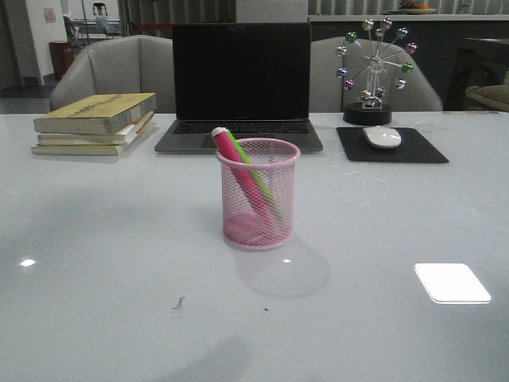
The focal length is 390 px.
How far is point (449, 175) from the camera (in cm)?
61.0
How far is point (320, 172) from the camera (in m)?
0.632
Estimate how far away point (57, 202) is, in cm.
53.4
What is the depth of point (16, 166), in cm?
65.8
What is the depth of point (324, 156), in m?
0.697
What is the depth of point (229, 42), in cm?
85.2
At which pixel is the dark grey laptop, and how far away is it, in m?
(254, 79), 0.866 m
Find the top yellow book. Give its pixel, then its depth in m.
(104, 117), 0.680 m
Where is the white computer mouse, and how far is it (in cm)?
(382, 137), 70.5 cm
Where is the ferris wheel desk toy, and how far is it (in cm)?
(369, 109), 87.8 cm
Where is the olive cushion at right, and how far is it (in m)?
(496, 95), 1.557 m
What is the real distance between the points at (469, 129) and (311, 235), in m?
0.589
